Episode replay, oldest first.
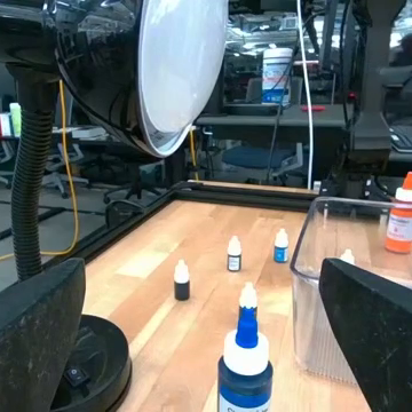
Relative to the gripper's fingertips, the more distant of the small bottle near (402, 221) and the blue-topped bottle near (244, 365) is the small bottle.
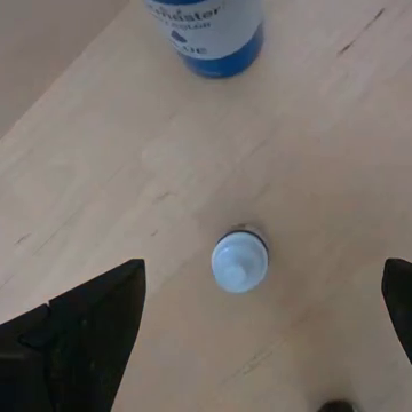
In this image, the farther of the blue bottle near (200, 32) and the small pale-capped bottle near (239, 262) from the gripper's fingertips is the blue bottle.
